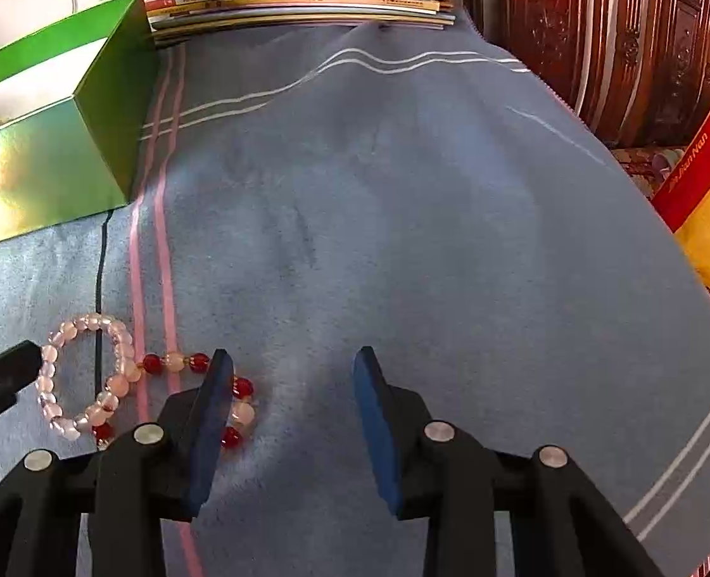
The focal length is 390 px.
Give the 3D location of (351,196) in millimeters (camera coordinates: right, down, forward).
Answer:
(-1, -45, 188)

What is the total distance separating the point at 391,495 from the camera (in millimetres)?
73

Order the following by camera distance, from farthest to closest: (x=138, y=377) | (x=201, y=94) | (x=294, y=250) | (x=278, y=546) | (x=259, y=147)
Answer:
(x=201, y=94) > (x=259, y=147) > (x=294, y=250) > (x=138, y=377) > (x=278, y=546)

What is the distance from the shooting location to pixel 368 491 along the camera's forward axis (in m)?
0.119

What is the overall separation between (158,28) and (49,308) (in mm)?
279

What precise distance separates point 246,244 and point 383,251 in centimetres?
6.1

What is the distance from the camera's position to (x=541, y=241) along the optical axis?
179 mm

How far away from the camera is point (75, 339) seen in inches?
5.49

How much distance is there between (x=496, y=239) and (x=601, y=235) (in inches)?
2.75

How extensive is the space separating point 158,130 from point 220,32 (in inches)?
5.38

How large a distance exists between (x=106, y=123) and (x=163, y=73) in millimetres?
141

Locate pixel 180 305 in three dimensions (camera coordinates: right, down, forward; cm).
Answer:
(-7.3, 0.8, 15.3)

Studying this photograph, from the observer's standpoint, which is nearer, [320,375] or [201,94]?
[320,375]

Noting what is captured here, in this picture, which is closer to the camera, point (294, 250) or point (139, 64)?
point (294, 250)

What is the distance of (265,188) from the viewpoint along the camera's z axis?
18.8 centimetres

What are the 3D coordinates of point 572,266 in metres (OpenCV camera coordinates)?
(0.109, -0.009, 0.172)

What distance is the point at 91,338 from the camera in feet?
0.462

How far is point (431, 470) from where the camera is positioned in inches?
2.93

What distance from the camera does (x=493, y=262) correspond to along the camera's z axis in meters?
0.171

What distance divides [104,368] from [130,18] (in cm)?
23.5

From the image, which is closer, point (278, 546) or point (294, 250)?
point (278, 546)

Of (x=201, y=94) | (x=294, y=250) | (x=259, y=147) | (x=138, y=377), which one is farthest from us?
(x=201, y=94)

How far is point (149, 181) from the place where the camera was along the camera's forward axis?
18.3 cm
